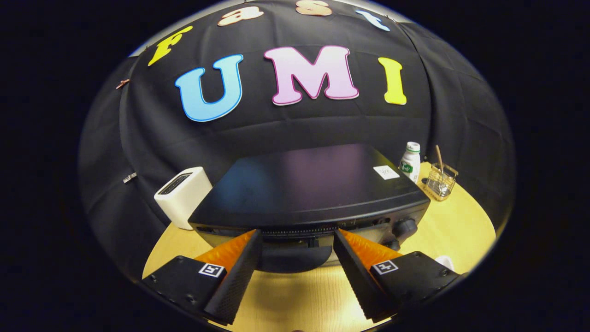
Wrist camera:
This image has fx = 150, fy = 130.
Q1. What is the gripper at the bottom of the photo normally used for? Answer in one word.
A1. Grasping

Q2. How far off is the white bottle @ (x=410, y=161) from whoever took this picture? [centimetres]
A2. About 30.8cm

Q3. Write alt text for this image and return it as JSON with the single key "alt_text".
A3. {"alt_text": "Fisheye view of a gripper facing a black appliance on a wooden table, with colourful letters on a black cloth behind it"}

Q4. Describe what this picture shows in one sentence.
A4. A fisheye view from a gripper shows a black, boxy appliance on a wooden table with a white object, a bottle and a clear container around it, in front of a black cloth decorated with colourful letters.

